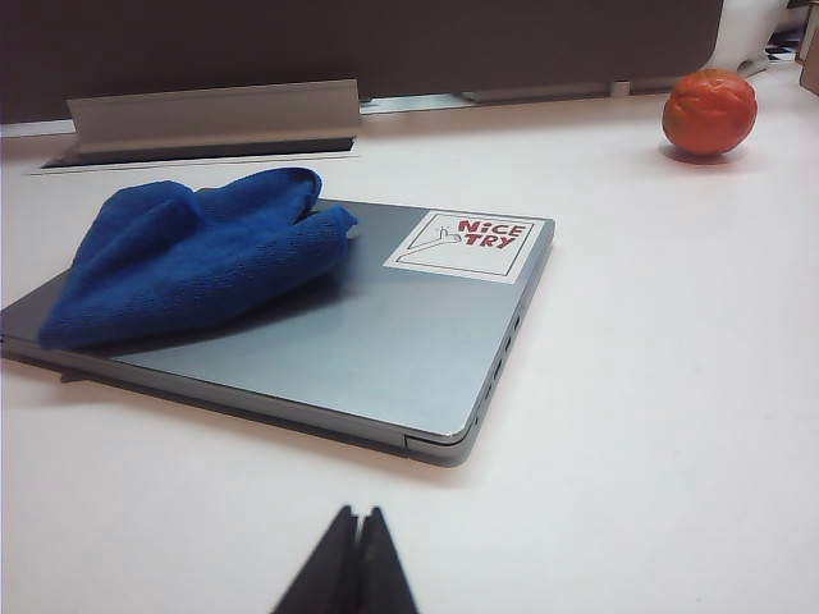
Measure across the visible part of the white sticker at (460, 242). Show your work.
Real size ≈ 8.8 cm
Edge pixels: (408, 236), (529, 252)
Size in pixels = √((529 - 408)² + (252 - 236)²) = 122 px
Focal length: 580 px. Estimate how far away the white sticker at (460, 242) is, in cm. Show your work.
Distance from the camera = focal length × real size / size in pixels = 580 × 8.8 / 122 = 41.8 cm
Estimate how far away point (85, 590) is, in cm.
23.4
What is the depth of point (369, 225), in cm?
44.4
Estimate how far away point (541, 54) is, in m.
0.70
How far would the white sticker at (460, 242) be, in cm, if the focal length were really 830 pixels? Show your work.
Distance from the camera = focal length × real size / size in pixels = 830 × 8.8 / 122 = 59.9 cm
